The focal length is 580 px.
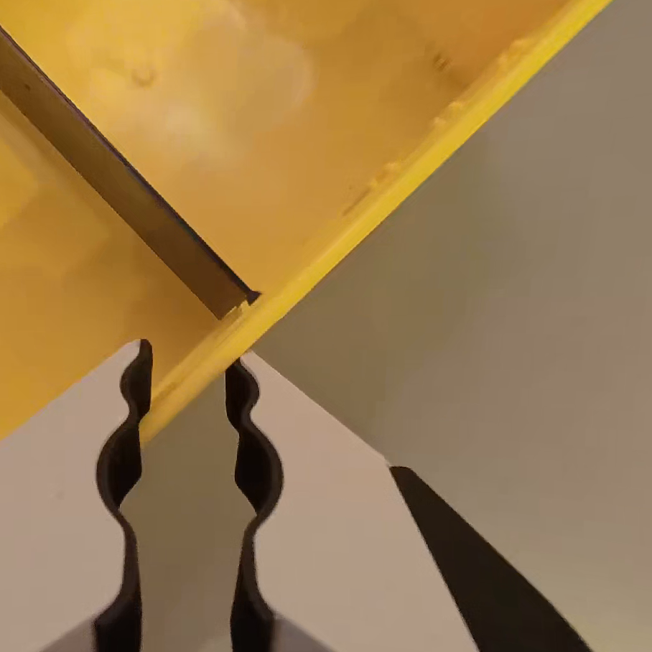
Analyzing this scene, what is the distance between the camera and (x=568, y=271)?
25.9cm

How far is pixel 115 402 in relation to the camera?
0.331ft

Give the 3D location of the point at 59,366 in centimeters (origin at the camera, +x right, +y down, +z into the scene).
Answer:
(-10.5, 1.6, 21.0)

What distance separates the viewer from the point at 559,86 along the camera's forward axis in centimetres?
26.9

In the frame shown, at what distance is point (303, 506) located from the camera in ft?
0.278

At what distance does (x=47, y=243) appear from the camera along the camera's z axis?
0.705ft

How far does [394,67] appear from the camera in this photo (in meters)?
0.251

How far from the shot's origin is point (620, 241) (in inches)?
10.43

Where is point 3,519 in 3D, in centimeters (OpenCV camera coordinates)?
(-4.5, 2.7, 7.1)

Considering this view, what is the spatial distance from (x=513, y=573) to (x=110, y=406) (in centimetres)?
6.9

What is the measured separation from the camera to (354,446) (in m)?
0.101

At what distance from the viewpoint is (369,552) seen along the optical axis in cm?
7.9

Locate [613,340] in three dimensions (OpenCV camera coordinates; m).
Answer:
(0.105, 0.009, 0.259)
